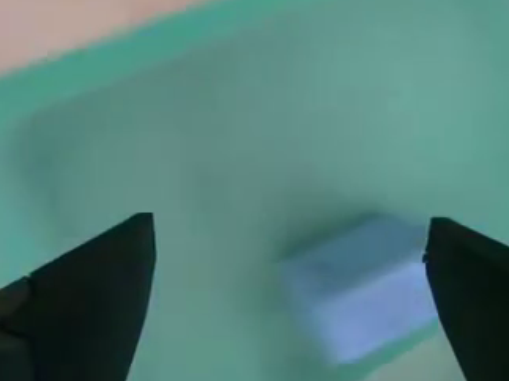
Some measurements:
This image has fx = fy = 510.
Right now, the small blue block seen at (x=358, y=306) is 3.5 inches from the gripper tips.
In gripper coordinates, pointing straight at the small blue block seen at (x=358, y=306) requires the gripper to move down.
